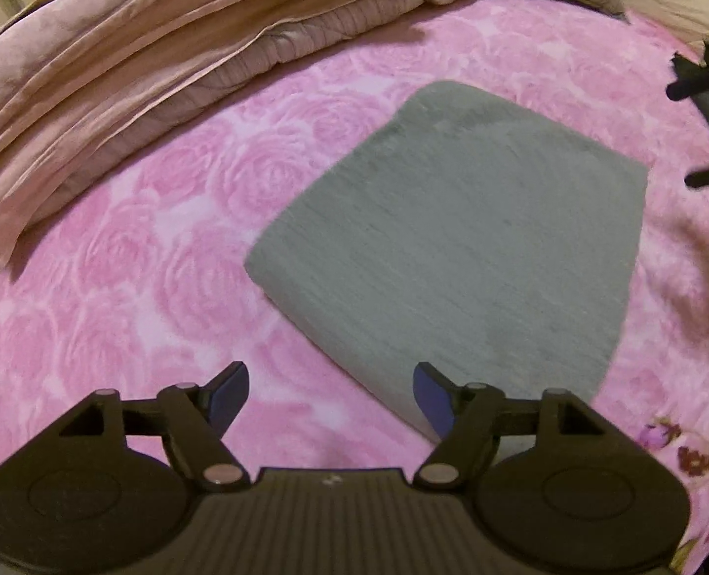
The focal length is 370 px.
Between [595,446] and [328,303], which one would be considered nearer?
[595,446]

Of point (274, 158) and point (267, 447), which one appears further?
point (274, 158)

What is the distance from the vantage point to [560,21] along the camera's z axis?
45.0 cm

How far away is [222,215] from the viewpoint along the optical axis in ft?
1.233

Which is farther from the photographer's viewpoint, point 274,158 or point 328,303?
point 274,158

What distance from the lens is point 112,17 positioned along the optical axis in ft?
0.919

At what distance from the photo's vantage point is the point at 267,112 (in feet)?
1.434

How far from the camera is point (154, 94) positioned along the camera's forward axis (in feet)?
1.212

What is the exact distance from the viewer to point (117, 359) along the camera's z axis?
32.5cm

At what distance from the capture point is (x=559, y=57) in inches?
16.66

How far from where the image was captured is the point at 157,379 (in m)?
0.309

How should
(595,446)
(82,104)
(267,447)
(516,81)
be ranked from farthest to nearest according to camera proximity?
(516,81), (82,104), (267,447), (595,446)

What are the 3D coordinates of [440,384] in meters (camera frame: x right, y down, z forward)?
(0.030, 0.033, 0.122)

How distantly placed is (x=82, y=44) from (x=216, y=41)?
6.99 inches

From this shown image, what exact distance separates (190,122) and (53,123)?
20.0 cm

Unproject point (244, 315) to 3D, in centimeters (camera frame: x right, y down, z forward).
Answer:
(-9.7, 2.5, 31.8)

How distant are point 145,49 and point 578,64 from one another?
23.73 inches

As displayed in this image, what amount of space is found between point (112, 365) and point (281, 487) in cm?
36.0

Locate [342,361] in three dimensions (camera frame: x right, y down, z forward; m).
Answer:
(-0.009, 0.057, 0.284)

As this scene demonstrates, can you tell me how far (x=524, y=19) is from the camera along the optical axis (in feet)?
1.531

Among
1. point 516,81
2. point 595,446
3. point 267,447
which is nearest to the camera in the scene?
point 595,446

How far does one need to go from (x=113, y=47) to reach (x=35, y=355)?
1.313 feet

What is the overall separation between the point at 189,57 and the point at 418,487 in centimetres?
50.2
